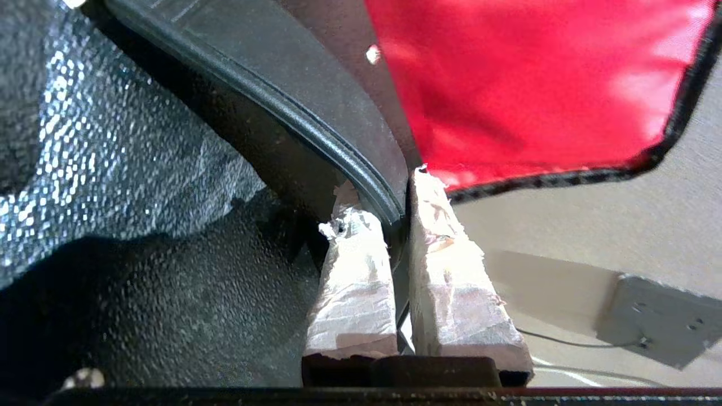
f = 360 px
the spot at pixel (704,131) distance to camera	9.2 inches
proximity winner the spot at pixel (654,213) vs the spot at pixel (610,366)	the spot at pixel (654,213)
the spot at pixel (696,135) or the spot at pixel (699,298) farther away	the spot at pixel (699,298)
line length the spot at pixel (669,193) to the spot at pixel (696,135)	2.3 inches
